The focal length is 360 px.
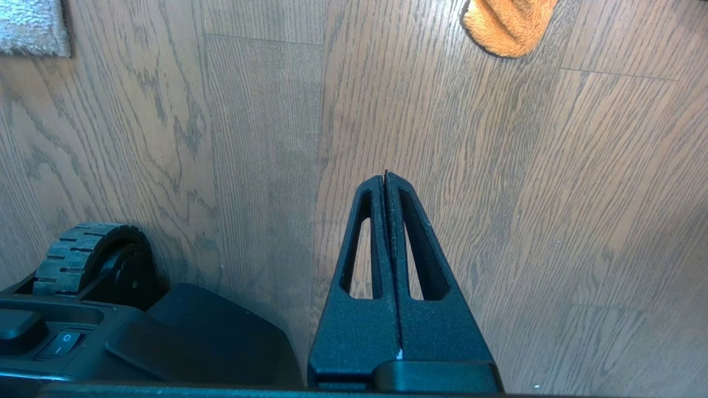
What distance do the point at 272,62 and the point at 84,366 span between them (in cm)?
32.2

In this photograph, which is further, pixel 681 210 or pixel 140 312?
pixel 681 210

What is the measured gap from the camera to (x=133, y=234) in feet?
1.506

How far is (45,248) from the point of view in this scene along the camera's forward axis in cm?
51.5

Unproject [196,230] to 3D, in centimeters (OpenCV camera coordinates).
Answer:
(-21.6, 4.0, 48.7)

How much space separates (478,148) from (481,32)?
12.6cm

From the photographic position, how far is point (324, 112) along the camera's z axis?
0.404 meters

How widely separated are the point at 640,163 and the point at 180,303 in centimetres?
57.9

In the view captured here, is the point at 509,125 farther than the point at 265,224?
No

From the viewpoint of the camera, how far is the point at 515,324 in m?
0.536

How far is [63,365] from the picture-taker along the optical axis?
272 mm

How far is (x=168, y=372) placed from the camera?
1.016ft

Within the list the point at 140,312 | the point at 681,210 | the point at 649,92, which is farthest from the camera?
the point at 681,210

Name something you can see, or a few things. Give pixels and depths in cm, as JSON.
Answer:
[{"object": "cloth", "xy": [509, 25], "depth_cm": 32.7}]

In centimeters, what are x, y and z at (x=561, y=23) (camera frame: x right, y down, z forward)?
(20.8, -17.9, 35.4)

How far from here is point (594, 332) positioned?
54.2 centimetres

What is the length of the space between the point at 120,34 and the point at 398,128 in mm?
318

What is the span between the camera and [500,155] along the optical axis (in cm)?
41.5
